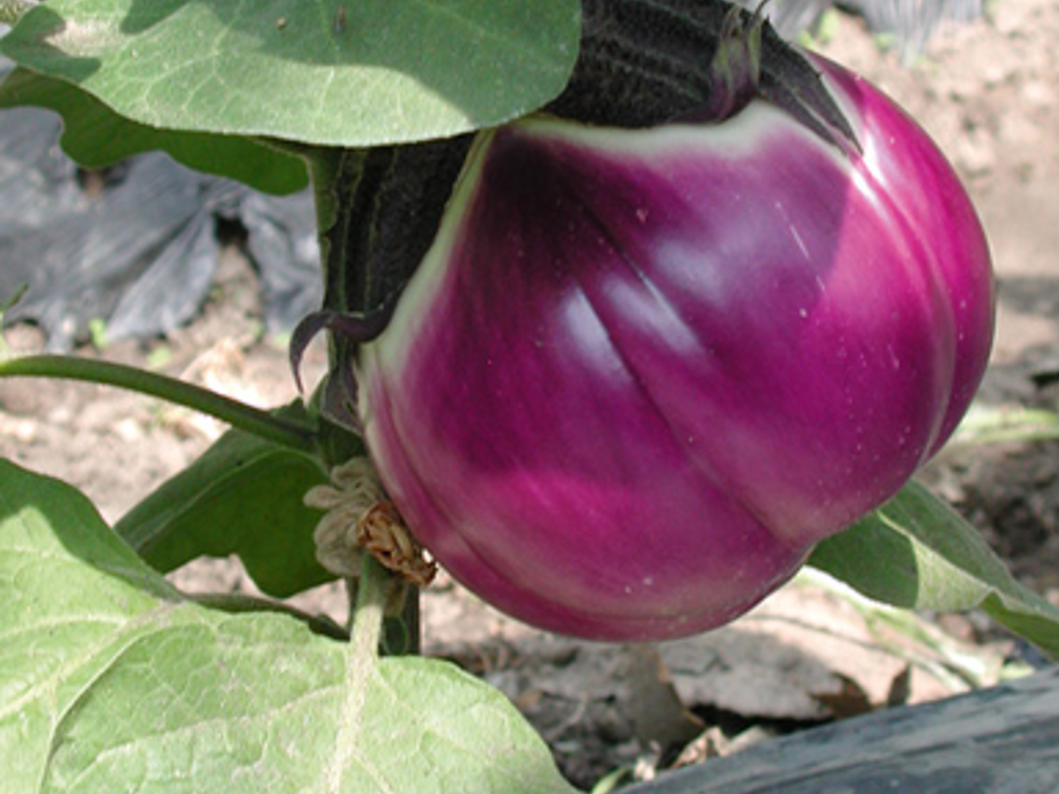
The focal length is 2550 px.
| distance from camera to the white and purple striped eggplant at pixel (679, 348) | 43.6 centimetres |
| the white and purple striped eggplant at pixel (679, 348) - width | 11.2 centimetres |
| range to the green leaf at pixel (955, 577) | 52.9 centimetres |
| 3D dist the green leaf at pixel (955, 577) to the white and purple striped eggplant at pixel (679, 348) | 12.1 centimetres |
